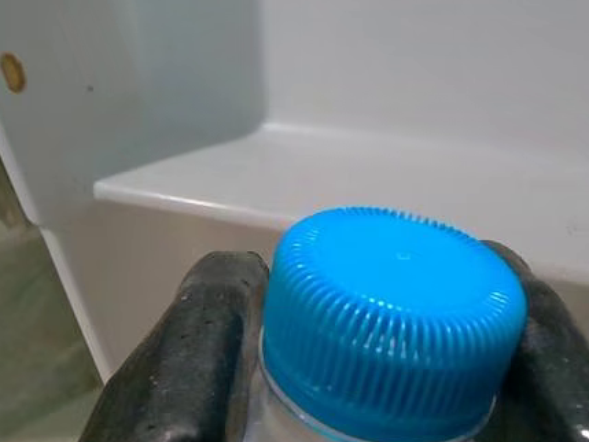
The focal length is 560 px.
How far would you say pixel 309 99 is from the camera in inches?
9.65

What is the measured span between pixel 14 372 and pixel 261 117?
441 millimetres

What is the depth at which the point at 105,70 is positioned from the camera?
0.248 m

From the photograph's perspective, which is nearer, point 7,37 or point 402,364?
point 402,364

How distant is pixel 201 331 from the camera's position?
66 millimetres

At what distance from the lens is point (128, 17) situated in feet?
0.824

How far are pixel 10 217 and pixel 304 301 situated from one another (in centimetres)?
47.4

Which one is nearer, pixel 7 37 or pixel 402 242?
pixel 402 242

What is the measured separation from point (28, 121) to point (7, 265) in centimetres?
30.6

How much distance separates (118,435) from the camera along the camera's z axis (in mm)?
58

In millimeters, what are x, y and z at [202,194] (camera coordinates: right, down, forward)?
(-38, -11, 231)

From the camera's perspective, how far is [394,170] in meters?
0.227

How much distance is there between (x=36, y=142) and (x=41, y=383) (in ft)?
1.398

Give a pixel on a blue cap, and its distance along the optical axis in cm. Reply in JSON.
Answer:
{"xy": [393, 319], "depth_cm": 5.9}

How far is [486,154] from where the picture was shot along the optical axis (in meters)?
0.221

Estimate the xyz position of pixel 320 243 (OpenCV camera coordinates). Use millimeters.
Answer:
(3, 3, 69)

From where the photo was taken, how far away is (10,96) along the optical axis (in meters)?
0.223
